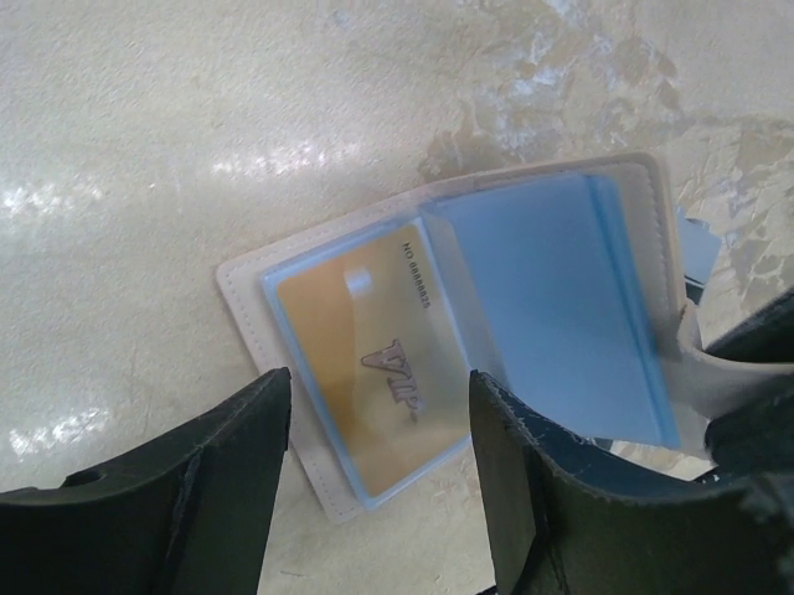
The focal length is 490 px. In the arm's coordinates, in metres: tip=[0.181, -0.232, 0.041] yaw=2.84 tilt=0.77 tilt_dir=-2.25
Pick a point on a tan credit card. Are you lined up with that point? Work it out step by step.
Tan credit card: at (367, 312)
Going straight down, the gripper lands at: (355, 360)
Offset right in the picture ≈ 0.005 m
Offset up in the picture ≈ 0.017 m
Picture right, in the arm's axes = (cos(yaw), sin(yaw)) = (cos(2.84), sin(2.84)) = (-0.955, 0.297)
Picture up, in the arm's axes = (-sin(yaw), cos(yaw)) = (-0.297, -0.955)
Move = offset right · picture right + offset up · picture up = 0.005 · (-0.955, 0.297) + 0.017 · (-0.297, -0.955) = (-0.010, -0.015) m
Goal = tip + move = (0.181, -0.232) + (-0.010, -0.015) = (0.171, -0.247) m
Distance to move = √((-0.010)² + (-0.015)²) = 0.018 m
Lined up (within 0.02 m)? 0.018 < 0.02, so yes
